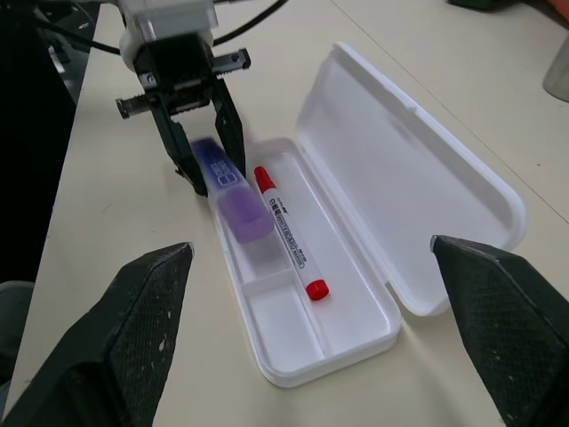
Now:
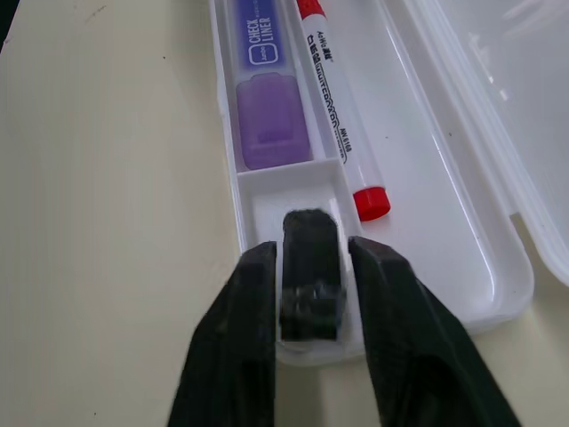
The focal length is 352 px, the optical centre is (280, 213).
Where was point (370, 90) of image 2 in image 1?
[307, 227]
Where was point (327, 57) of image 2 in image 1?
[284, 211]
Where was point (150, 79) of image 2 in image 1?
[179, 236]
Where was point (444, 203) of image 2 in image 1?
[357, 283]
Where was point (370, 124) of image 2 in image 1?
[310, 246]
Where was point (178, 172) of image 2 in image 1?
[205, 288]
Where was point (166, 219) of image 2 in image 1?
[203, 316]
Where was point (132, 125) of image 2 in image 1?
hidden
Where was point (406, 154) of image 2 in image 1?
[333, 259]
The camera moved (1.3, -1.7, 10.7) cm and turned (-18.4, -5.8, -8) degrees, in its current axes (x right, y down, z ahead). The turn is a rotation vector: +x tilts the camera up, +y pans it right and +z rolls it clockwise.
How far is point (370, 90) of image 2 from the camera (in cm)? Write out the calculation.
Match in image 1: (307, 227)
Lens distortion: small
With the camera's turn undone = (307, 227) rotated by (18.4, 5.8, 8) degrees = (351, 117)
Shift in y = 117 - 90 = 27 px
Pixels from centre = 117 - 213 = -96 px
Depth = (focal length · move down - pixels from centre · move ahead) / shift = (352 · (-1.7) - (-96) · 10.7) / 27 = (-598.4 - (-1027.2)) / 27 = 428.8 / 27 = 15.9 cm
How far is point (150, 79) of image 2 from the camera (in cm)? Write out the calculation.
Match in image 1: (179, 236)
Lens distortion: small
With the camera's turn undone = (179, 236) rotated by (18.4, 5.8, 8) degrees = (220, 110)
Shift in x = 220 - 150 = 70 px
Pixels from centre = 220 - 280 = -60 px
Depth = (focal length · move right - pixels from centre · move ahead) / shift = (352 · 1.3 - (-60) · 10.7) / 70 = (457.6 - (-642)) / 70 = 1099.6 / 70 = 15.7 cm
